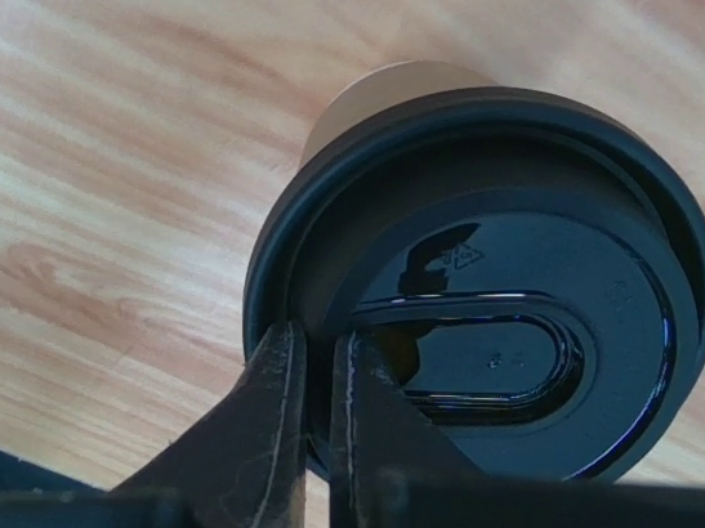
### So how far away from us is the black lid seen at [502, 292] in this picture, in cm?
13.7 centimeters.

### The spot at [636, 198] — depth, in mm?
141 millimeters.

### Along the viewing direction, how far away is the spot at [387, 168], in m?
0.138 meters.

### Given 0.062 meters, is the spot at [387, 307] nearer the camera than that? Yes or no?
No.

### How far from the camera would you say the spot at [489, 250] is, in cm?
13.4 centimeters.

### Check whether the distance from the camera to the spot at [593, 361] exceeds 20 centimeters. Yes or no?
No.

